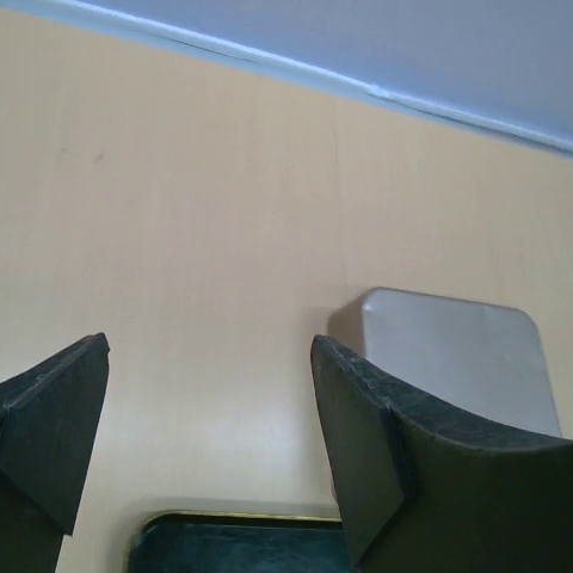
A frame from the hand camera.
* **lateral correction for the dark tray @ (180, 542):** Left 0.028 m
* **the dark tray @ (180, 542) camera distance:** 0.337 m
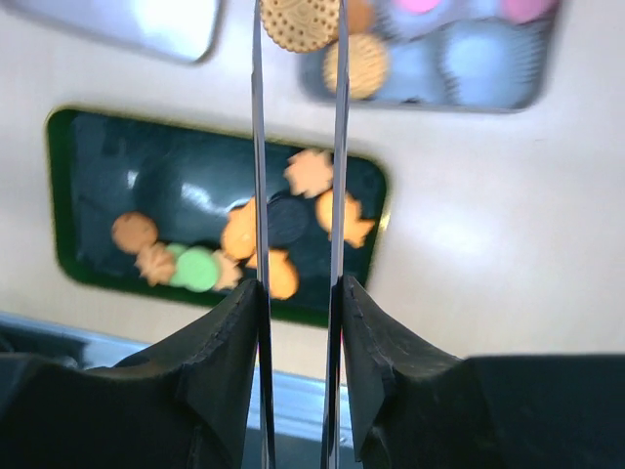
* **lateral correction for the dark tray @ (115, 165):** Left 0.183 m
* **the green cookie @ (198, 269) camera distance:** 0.377 m
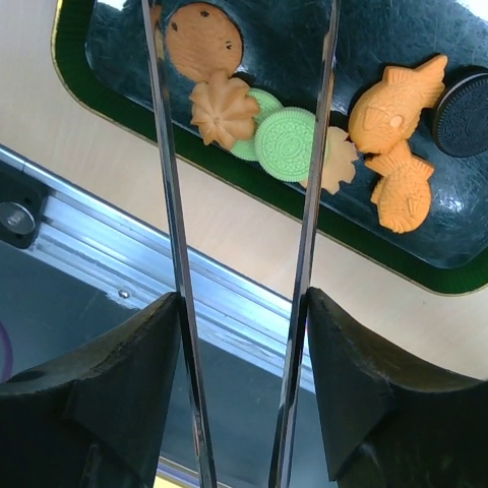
* **lateral correction for the dark tray @ (487, 219):** Right 0.161 m
* **the dark tray @ (487, 219) camera distance:** 0.269 m
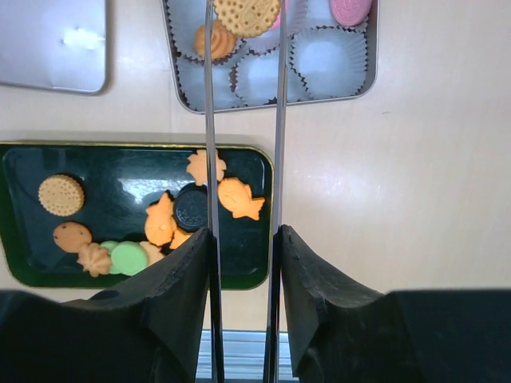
* **lateral correction for the paper cup @ (329, 57):** Right 0.076 m
* **the green cookie @ (128, 255) camera distance:** 0.370 m
